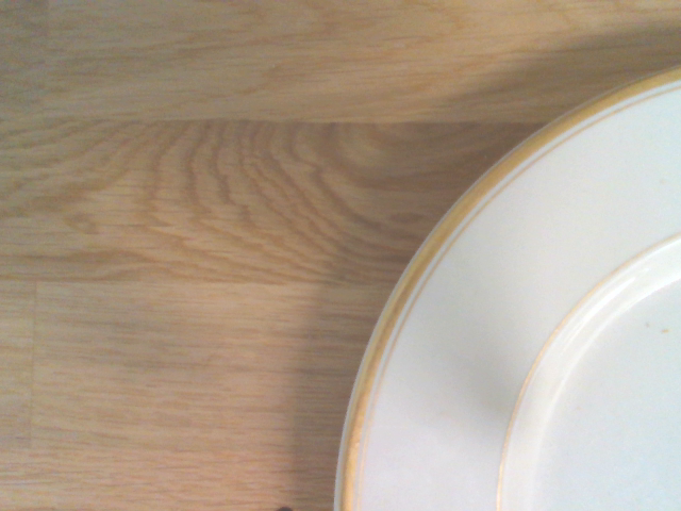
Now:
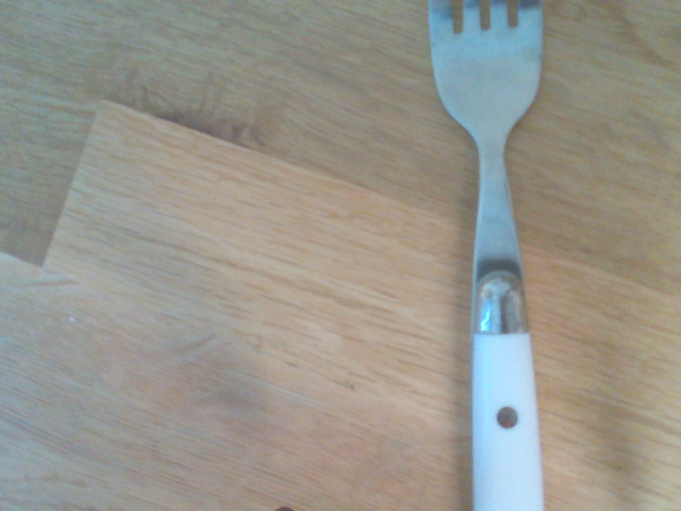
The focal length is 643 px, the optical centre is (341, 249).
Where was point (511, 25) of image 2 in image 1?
out of view
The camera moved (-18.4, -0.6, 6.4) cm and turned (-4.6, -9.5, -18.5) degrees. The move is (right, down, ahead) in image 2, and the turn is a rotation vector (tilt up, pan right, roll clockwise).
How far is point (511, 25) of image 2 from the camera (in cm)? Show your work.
Match in image 1: out of view, so can't triangulate
Depth by eye ≈ 15.8 cm
